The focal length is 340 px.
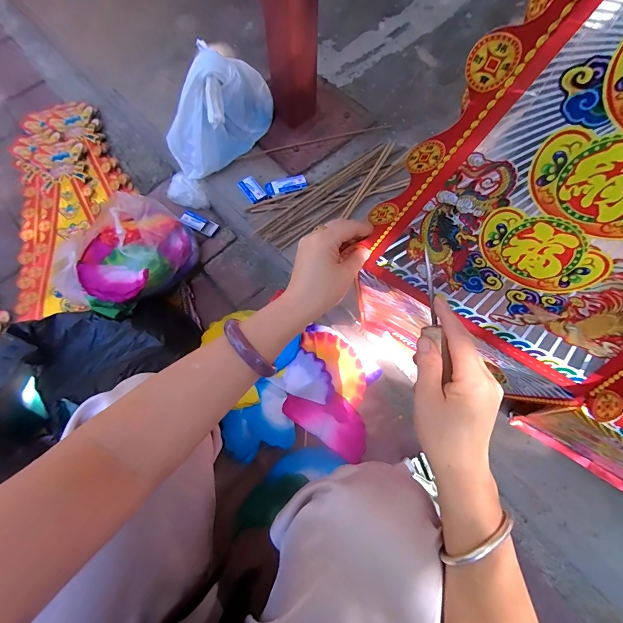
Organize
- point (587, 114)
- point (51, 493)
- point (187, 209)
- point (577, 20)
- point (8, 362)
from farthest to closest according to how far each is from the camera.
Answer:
point (187, 209) → point (8, 362) → point (51, 493) → point (587, 114) → point (577, 20)

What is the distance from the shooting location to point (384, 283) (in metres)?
0.420

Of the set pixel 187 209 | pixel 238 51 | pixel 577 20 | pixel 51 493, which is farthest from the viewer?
pixel 238 51

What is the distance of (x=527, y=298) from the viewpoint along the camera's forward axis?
326 mm

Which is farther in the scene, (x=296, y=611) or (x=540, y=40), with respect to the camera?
(x=296, y=611)

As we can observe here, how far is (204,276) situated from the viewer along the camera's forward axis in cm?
83.4

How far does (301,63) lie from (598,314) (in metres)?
0.699

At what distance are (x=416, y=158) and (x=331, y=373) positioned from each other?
491 mm

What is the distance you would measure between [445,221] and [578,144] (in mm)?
109

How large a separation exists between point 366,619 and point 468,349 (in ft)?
0.697

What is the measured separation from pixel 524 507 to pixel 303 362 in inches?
17.72

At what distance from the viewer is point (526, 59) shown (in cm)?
20.2

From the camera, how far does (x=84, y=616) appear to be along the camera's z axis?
12.28 inches

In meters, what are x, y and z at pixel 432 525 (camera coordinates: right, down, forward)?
(0.095, 0.169, 0.270)

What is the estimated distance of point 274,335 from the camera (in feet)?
1.062

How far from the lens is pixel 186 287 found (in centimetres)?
81.5

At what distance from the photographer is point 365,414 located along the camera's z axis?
69.7 centimetres

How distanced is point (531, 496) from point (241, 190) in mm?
806

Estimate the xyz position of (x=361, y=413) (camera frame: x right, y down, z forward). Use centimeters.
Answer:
(10.3, 20.9, 69.7)

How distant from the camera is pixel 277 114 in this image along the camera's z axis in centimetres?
84.3

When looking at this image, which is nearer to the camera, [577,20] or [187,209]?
[577,20]

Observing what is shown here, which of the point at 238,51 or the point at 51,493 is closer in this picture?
the point at 51,493

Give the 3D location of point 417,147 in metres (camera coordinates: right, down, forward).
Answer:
(0.079, -0.123, 0.255)
